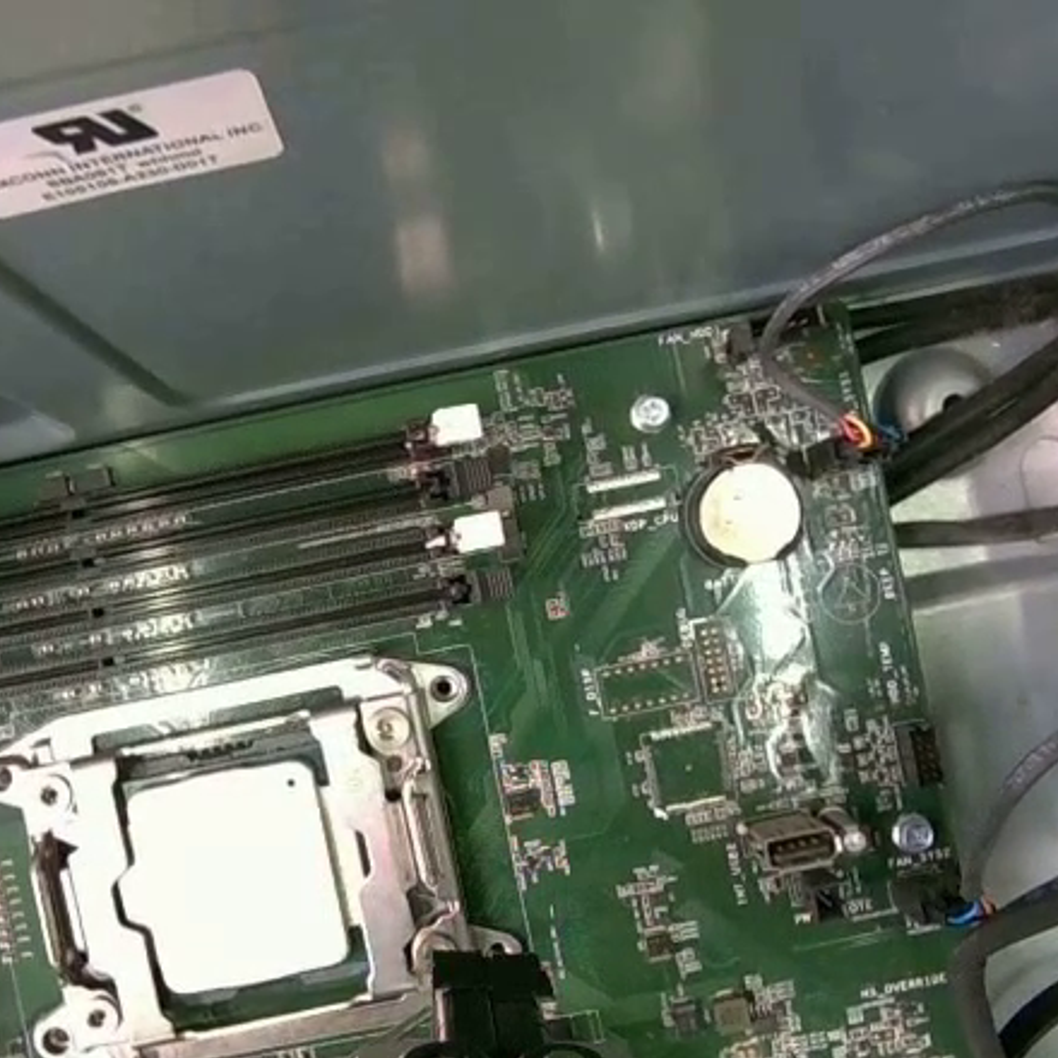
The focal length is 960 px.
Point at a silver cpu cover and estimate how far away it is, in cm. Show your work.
Pixel: (241, 835)
Edge pixels: (43, 908), (446, 828)
Size in the image = √((446 − 43)² + (908 − 828)²) = 411 px
Physical size ≈ 8.3 cm
Depth = focal length × physical size / size in the image = 960 × 8.3 / 411 = 19.4 cm
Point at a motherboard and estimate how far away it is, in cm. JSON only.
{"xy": [520, 655], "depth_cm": 19.5}
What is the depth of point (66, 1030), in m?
0.196
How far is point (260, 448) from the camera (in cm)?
19.4
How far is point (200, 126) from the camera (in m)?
0.085
